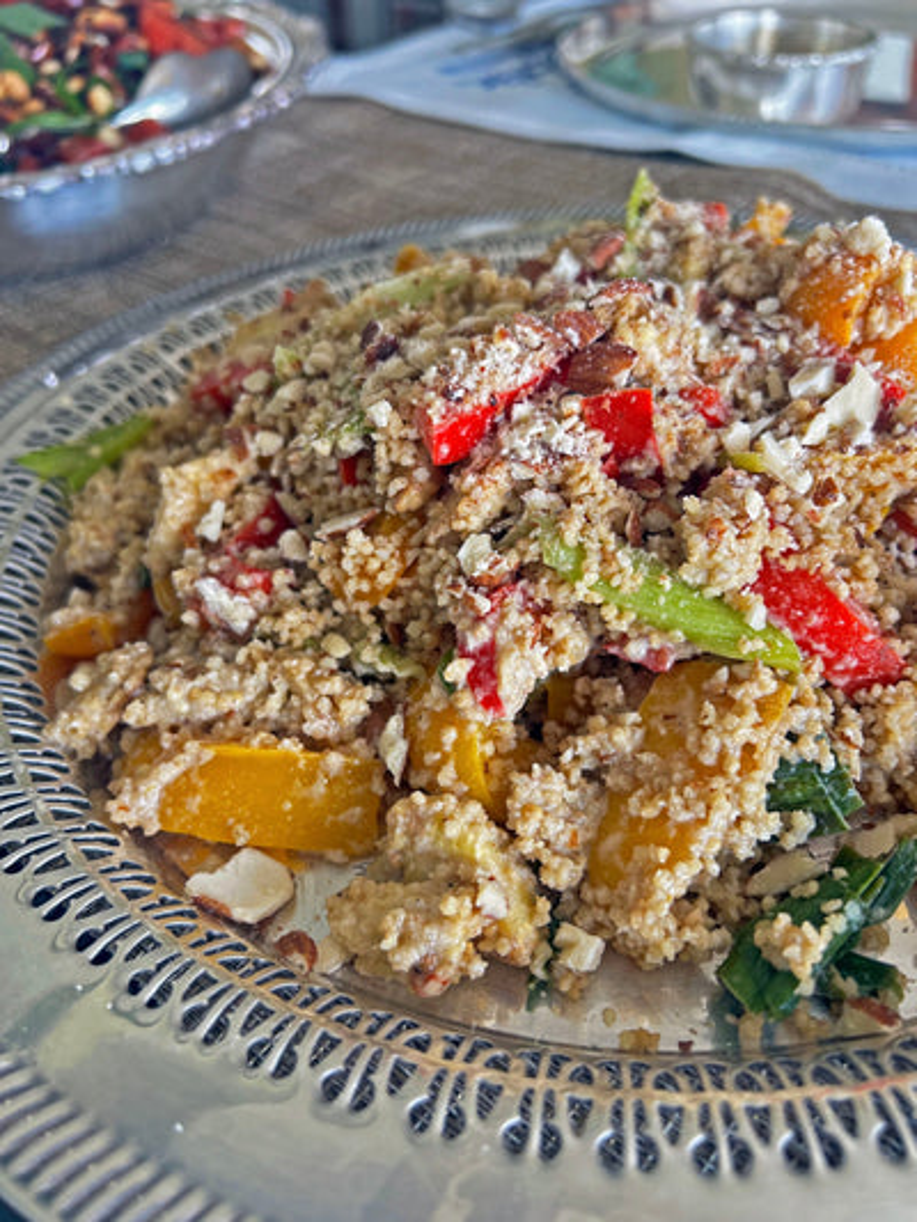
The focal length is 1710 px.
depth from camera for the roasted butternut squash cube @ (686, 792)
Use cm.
29.1 cm
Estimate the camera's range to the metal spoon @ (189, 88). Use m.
0.578 m
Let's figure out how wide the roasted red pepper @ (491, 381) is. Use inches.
0.5 in
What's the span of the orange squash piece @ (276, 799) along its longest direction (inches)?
1.8 in
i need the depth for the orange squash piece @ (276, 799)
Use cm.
30.9 cm
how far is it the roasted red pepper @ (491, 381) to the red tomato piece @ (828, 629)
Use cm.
7.4 cm
